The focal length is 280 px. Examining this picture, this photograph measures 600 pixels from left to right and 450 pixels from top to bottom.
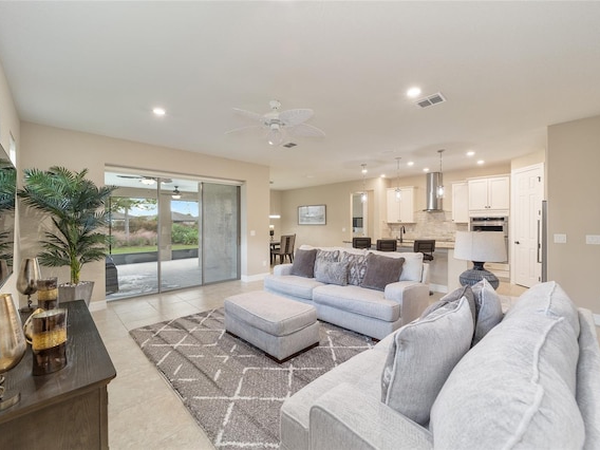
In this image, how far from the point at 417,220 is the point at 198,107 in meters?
6.65

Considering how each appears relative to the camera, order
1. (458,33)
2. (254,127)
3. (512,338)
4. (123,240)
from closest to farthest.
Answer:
(512,338)
(458,33)
(254,127)
(123,240)

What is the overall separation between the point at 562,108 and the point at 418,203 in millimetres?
4736

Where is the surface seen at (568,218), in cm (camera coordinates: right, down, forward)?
(373, -10, 371)

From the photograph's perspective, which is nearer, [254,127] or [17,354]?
[17,354]

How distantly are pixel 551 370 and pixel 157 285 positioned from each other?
19.2 ft

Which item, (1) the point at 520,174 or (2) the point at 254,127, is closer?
(2) the point at 254,127

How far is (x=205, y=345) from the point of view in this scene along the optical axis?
304 cm

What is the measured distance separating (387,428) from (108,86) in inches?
145

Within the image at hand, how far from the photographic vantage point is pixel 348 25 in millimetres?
1947

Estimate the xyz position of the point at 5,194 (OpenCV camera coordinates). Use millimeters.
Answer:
(-2029, -208, 1977)

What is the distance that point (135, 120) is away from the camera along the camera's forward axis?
3.83 metres

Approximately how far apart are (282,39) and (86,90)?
7.56ft

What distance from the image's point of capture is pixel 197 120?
381cm

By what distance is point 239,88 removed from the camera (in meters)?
2.88

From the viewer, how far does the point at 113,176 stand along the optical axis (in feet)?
16.5

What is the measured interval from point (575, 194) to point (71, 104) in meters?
6.54

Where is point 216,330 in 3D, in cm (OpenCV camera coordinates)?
(-103, 130, 346)

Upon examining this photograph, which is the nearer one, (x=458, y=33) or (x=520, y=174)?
(x=458, y=33)

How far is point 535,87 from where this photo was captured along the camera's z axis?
2.76 meters

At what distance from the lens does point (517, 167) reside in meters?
5.74

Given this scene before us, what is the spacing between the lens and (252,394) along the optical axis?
2.17 meters

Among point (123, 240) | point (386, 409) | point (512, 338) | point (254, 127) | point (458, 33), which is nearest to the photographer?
point (512, 338)
